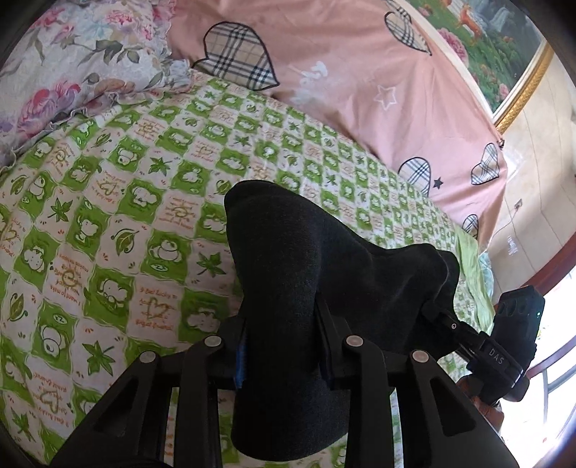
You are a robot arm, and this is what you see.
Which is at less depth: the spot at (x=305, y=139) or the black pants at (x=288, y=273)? the black pants at (x=288, y=273)
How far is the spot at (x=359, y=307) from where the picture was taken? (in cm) 13.3 cm
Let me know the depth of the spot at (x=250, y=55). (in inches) 12.0 in
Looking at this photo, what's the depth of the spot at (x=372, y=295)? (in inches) 5.5 in
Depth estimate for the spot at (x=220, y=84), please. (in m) 0.322 m
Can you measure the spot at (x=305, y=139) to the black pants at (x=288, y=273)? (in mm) 328 mm
